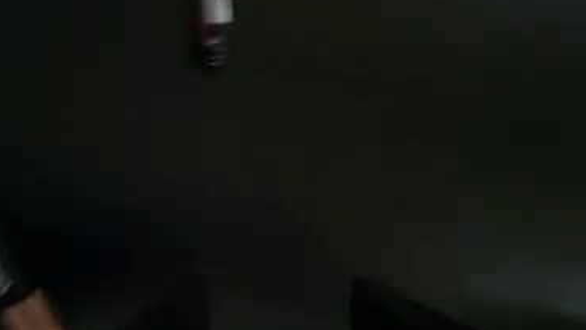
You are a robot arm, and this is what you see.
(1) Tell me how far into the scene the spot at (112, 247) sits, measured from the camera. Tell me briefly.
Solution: Close to 0.170 metres.
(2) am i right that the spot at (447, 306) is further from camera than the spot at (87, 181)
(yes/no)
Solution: Yes.
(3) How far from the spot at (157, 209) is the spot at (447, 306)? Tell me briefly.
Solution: About 0.145 metres, straight-line.
